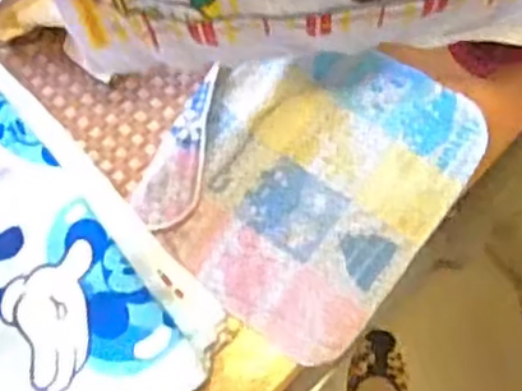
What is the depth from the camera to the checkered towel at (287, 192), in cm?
63.6
